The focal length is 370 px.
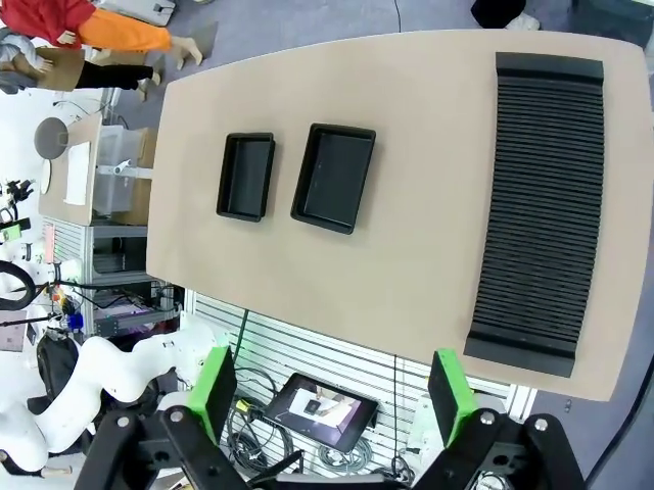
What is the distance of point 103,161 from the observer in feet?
5.81

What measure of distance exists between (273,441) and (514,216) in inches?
35.33

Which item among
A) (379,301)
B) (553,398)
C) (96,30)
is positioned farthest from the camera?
(96,30)

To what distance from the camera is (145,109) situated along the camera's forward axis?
2.46m

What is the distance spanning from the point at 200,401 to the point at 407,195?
559mm

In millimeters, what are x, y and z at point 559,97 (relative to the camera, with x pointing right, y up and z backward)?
(360, 243, -448)

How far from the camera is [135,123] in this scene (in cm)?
254.1

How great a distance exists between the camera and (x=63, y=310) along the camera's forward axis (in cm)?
170.6

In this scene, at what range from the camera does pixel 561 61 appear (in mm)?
419

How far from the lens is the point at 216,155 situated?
2.810ft

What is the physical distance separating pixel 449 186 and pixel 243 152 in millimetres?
471

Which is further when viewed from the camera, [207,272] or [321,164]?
[207,272]

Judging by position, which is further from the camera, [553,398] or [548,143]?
[553,398]

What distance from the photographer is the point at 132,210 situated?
6.637 feet

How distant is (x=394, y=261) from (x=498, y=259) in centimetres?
18.3

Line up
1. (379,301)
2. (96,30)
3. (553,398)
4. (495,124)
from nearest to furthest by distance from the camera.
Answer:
(495,124) < (379,301) < (553,398) < (96,30)

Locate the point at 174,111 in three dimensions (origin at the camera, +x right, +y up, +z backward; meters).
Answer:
(-0.445, 0.418, -0.950)

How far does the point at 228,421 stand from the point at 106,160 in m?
1.60

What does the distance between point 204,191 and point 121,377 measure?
0.51 meters

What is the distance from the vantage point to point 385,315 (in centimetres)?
64.6

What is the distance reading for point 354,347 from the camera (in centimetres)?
83.3

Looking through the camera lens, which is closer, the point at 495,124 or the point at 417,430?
the point at 495,124

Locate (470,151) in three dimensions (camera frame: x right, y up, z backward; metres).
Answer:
(0.237, 0.170, -0.553)
